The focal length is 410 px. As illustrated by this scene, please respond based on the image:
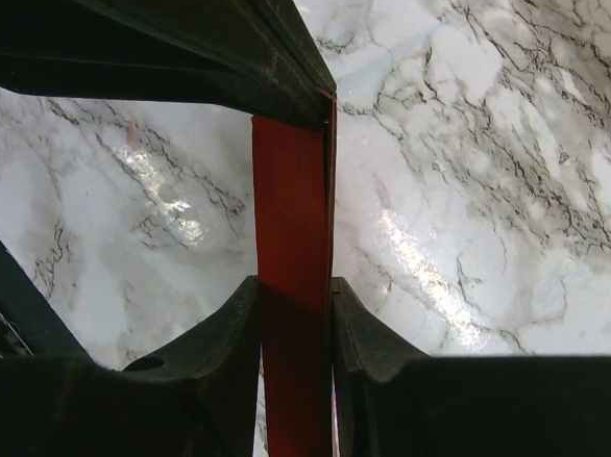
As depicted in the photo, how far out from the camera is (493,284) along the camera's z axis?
22.2 centimetres

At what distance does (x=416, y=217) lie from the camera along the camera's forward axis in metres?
0.219

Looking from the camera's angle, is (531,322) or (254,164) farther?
(531,322)

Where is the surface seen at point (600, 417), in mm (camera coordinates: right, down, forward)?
(22, 14, 30)

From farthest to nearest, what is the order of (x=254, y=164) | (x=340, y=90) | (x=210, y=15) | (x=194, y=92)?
(x=340, y=90), (x=254, y=164), (x=194, y=92), (x=210, y=15)

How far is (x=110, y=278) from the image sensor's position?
0.221 meters

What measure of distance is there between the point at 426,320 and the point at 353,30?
0.522 ft

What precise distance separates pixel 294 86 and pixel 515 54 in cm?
17.3

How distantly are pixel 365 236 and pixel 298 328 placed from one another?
96mm

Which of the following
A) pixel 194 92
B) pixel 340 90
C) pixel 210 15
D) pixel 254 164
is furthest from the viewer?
pixel 340 90

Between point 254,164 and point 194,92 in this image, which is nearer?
point 194,92

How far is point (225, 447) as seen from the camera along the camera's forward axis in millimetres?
78

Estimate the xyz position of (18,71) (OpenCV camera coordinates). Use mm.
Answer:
(-64, -35, 91)

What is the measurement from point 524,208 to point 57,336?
265 millimetres

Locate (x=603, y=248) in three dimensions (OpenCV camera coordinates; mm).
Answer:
(165, 11, 220)

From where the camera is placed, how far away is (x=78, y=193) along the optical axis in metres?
0.218

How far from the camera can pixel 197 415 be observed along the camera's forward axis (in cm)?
6.1

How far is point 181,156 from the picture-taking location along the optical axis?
8.52 inches

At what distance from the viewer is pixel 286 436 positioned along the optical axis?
14.3cm

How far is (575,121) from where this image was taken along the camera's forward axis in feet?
0.704

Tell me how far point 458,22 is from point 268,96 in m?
0.165

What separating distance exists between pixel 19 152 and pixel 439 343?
24.7 centimetres
